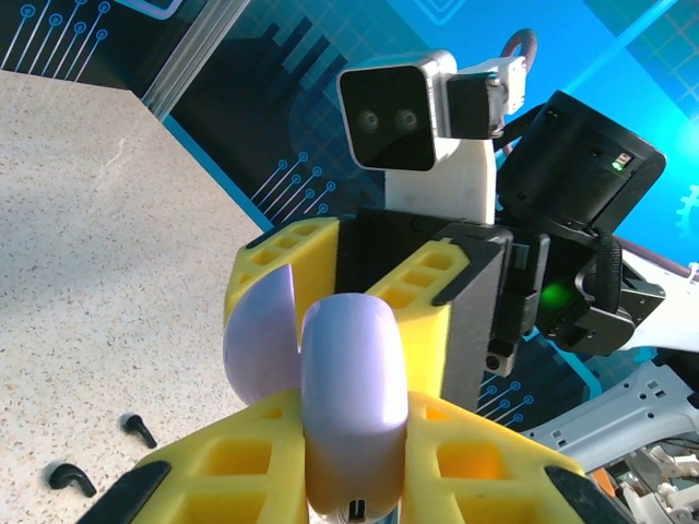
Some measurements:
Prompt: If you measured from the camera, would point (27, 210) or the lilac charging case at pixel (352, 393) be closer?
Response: The lilac charging case at pixel (352, 393)

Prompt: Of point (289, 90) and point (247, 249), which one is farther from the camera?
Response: Point (289, 90)

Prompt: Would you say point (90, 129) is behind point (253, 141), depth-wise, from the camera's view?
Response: No

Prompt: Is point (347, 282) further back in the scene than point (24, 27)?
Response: No

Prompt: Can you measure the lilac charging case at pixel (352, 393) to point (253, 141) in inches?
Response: ~30.7 in

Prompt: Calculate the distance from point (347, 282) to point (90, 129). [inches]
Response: ~22.5 in

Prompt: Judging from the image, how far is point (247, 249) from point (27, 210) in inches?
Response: ~15.2 in

